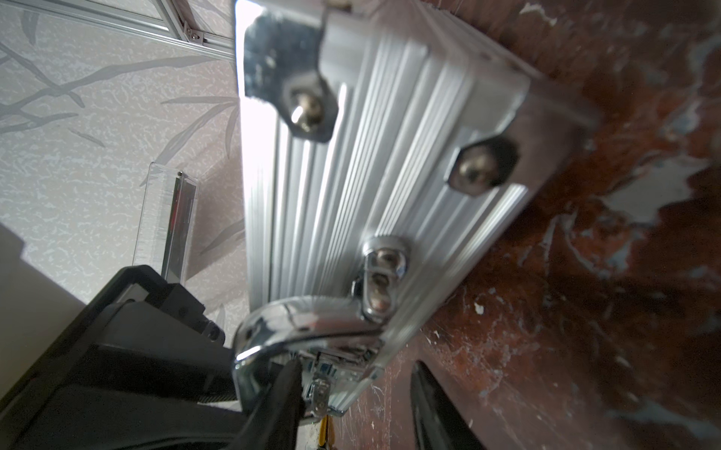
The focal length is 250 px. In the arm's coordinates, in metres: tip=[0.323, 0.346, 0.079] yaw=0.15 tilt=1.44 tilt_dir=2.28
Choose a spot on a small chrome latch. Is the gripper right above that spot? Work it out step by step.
Small chrome latch: at (318, 393)
Spot straight below the gripper: (509, 374)
Gap right in the image: about -0.024 m
Gap up in the image: about -0.007 m
Image right, in the arm's axes = (cos(yaw), sin(yaw)) = (cos(0.15), sin(0.15)) = (0.989, 0.149)
Image up, in the arm's axes = (-sin(yaw), cos(yaw)) = (-0.149, 0.989)
Move = gap right * image right + gap up * image up = -0.024 * (0.989, 0.149) + (-0.007) * (-0.149, 0.989) = (-0.023, -0.010) m
Goal = tip + move = (0.323, 0.346) + (-0.023, -0.010) = (0.300, 0.336) m
Length of the move = sqrt((-0.023)^2 + (-0.010)^2) = 0.025 m
Lined up (within 0.02 m)? 0.025 >= 0.02, so no
